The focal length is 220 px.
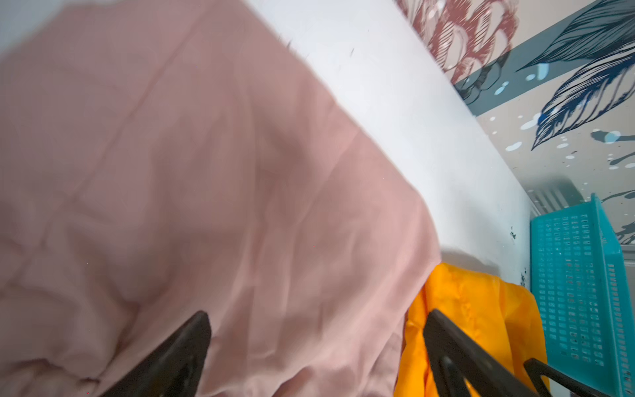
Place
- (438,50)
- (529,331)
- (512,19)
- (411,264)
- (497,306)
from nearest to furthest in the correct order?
(411,264) < (497,306) < (529,331) < (512,19) < (438,50)

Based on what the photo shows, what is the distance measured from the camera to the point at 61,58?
100 millimetres

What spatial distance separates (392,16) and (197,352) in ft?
1.36

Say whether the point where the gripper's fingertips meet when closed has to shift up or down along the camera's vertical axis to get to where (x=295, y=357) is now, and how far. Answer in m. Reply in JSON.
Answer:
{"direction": "down", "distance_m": 0.041}

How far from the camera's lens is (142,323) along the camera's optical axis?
4.17 inches

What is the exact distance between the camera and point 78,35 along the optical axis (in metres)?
0.10

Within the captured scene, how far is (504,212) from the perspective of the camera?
0.45m

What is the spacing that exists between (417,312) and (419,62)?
33.3cm

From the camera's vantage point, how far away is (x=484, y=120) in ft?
1.48

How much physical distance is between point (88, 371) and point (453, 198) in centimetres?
40.2

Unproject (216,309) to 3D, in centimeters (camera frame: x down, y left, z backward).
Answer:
(5.9, 5.4, -12.2)

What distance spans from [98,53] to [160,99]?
0.03 m

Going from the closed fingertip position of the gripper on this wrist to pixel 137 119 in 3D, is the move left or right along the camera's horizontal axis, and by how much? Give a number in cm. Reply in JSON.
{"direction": "left", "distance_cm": 8.9}

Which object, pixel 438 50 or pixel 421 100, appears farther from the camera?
pixel 438 50

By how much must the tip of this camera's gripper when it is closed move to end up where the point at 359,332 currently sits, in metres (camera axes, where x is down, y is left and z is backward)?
(0.045, -0.033, -0.071)

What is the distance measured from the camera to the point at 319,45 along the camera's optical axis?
237 millimetres

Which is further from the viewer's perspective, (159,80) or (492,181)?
(492,181)

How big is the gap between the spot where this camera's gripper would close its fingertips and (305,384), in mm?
79

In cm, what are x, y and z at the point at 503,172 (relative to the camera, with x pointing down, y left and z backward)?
(-4.2, -40.3, -47.9)

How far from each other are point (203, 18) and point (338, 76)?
15.0cm

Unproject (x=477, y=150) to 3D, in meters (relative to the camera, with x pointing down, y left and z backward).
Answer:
(-0.077, -0.307, -0.423)

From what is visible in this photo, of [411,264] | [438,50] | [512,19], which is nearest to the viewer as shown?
[411,264]

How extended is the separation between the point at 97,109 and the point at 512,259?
0.61 metres

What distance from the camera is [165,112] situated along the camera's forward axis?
0.389ft

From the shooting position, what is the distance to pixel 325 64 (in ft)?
0.78

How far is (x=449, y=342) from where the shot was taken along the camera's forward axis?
0.245 ft

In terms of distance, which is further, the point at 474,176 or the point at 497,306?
the point at 474,176
